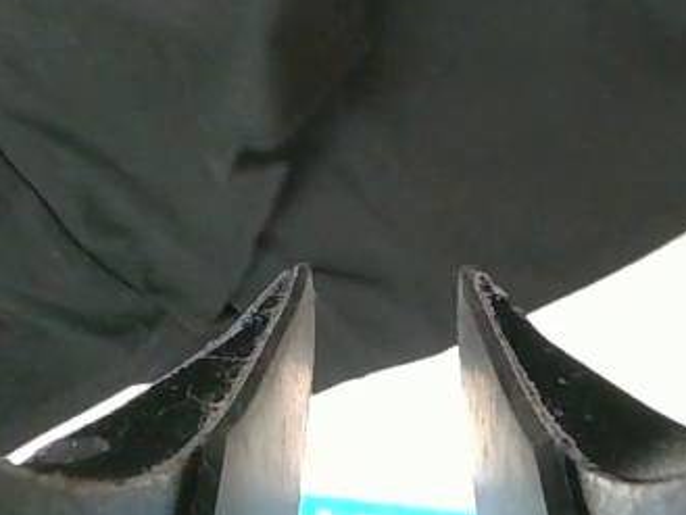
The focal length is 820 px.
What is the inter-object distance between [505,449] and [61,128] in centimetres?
18.7

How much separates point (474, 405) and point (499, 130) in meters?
0.12

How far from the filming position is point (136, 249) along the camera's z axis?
10.21 inches

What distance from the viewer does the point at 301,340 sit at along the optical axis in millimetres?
131

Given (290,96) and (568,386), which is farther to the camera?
(290,96)

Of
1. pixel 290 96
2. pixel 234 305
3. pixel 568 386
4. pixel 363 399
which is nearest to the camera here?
pixel 568 386

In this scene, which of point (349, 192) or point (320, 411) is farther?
point (320, 411)

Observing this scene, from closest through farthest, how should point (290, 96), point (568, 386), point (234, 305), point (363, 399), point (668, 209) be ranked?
point (568, 386) → point (290, 96) → point (668, 209) → point (234, 305) → point (363, 399)

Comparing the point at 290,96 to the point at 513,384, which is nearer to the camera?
the point at 513,384

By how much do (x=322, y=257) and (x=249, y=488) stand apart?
173mm

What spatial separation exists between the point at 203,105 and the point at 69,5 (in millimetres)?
43

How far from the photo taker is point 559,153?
22.7cm

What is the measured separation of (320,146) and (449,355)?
93 mm

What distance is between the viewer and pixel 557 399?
0.294 feet

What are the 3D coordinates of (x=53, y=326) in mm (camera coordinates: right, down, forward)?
(-97, 23, 283)

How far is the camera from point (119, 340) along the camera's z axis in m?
0.28

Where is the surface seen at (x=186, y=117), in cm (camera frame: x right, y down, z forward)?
(-4.4, -4.0, 23.0)

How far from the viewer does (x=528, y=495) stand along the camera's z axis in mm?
76

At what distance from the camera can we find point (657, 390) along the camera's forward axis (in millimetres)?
284

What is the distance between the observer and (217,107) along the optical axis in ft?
0.73

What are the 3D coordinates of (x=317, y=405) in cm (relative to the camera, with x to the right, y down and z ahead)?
(-0.9, 5.4, 30.7)

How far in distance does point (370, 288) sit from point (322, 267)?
0.02 meters

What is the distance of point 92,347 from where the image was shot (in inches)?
11.15
